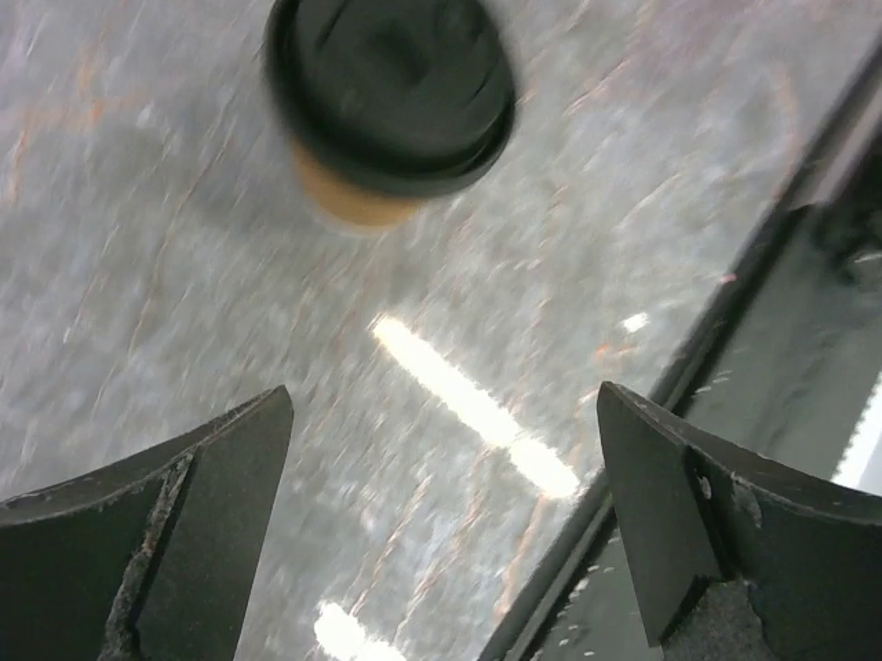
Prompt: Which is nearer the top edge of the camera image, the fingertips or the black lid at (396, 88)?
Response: The black lid at (396, 88).

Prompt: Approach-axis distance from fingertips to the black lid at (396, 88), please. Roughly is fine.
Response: 9 cm.

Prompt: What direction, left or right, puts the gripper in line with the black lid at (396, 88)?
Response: Left.

